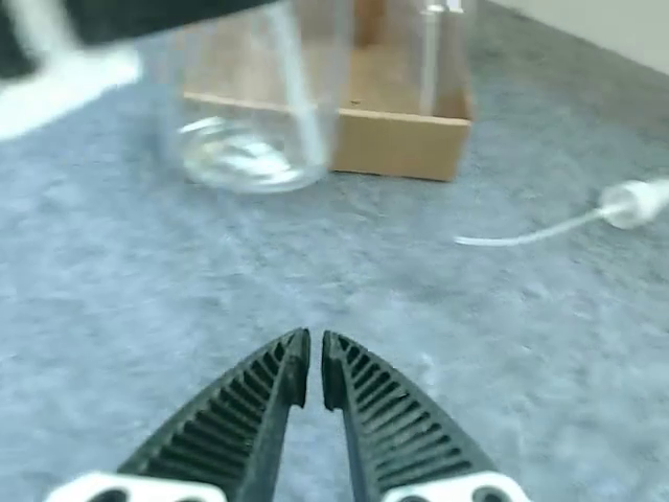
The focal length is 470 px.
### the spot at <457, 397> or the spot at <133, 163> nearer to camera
The spot at <457, 397>

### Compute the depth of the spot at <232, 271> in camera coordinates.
Approximately 8.8 in

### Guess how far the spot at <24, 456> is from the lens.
Approximately 6.6 in

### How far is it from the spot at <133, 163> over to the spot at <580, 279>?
Approximately 9.7 in

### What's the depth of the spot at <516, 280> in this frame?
Approximately 9.1 in

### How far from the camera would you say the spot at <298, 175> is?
Approximately 10.5 in

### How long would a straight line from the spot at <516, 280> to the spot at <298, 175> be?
Approximately 5.1 in

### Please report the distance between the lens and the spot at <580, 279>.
Approximately 9.3 in

